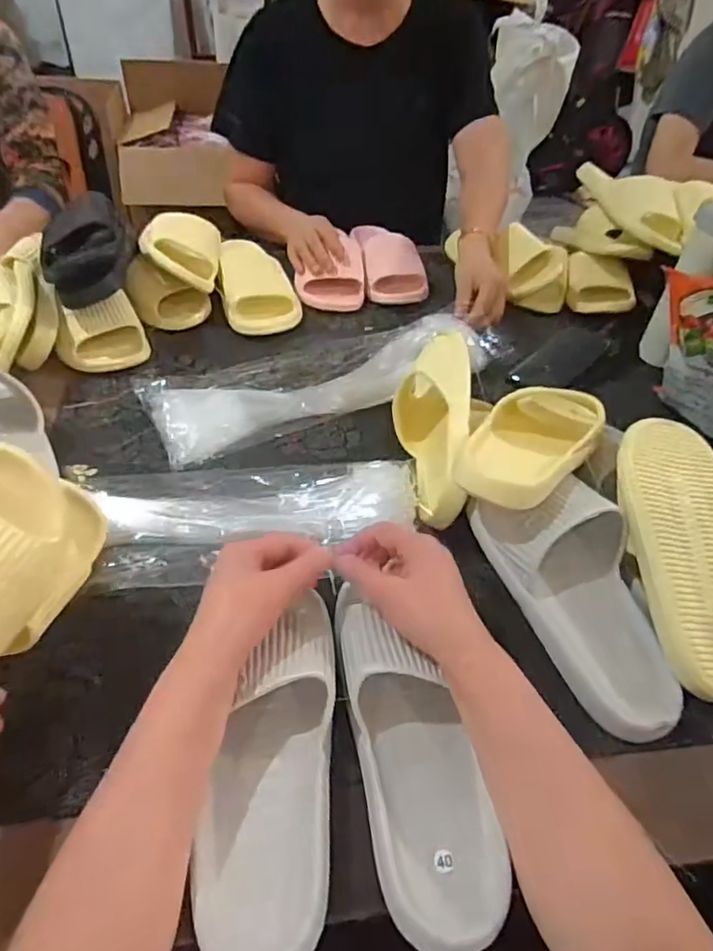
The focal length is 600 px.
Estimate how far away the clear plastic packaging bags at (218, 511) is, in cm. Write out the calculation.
Edges: (107, 533), (416, 516)
Physical span ~ 30.1 cm
Span in the image = sqrt((416 - 107)**2 + (533 - 516)**2) = 309 px
Distance from the camera = focal length * physical span / span in the image = 600 * 30.1 / 309 = 58.4 cm
